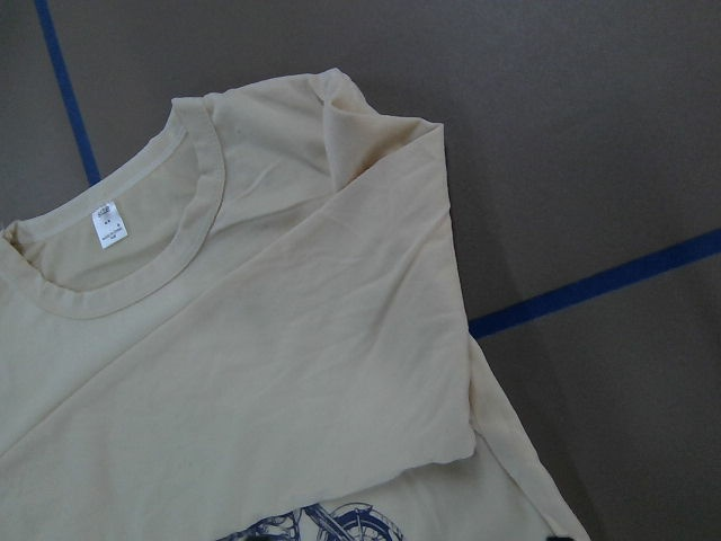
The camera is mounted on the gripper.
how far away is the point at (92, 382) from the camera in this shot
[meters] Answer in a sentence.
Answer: I'd say 0.334 m.
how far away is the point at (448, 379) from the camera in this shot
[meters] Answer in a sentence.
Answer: I'd say 0.241 m.
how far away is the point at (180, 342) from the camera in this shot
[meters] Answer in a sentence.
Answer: I'd say 0.313 m.
